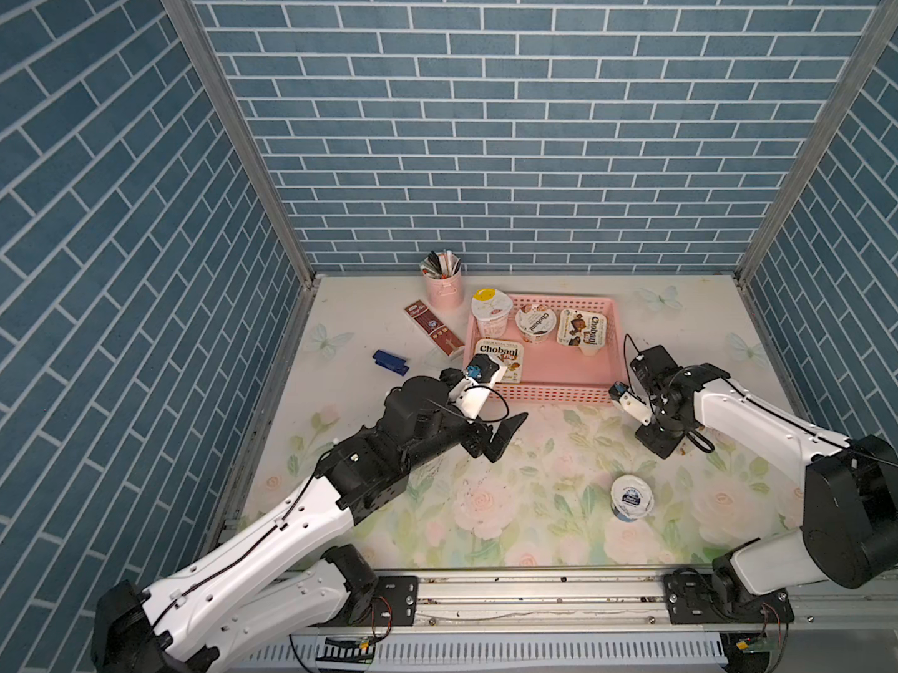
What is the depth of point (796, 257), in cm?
106.0
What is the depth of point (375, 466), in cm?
52.9
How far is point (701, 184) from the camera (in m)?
1.06
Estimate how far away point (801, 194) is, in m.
1.04
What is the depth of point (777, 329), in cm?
113.4
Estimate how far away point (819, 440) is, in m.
0.49
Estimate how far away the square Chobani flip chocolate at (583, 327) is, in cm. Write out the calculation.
Edge pixels: (558, 327), (608, 327)
Actual size ≈ 11.7 cm
Size in the image = 608 - 558 = 50 px
Focal length ≈ 460 px
Depth = focal length * actual size / size in the image = 460 * 11.7 / 50 = 107.6 cm
